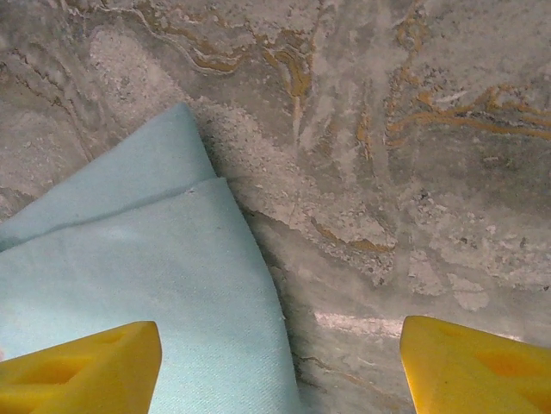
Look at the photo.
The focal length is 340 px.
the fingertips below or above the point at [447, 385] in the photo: Above.
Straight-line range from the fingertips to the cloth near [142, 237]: 11.6 cm.
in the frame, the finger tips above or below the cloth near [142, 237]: Below.
